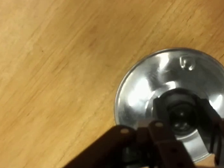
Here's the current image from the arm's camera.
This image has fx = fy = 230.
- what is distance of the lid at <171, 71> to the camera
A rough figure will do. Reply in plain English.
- About 17 centimetres.
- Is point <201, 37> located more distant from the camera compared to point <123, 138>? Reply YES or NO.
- YES
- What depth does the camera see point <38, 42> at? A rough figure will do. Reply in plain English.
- Somewhere near 23 centimetres.
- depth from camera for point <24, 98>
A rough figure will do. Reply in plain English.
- That's 24 centimetres.
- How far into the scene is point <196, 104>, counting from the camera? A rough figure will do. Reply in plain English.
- Estimated at 16 centimetres.
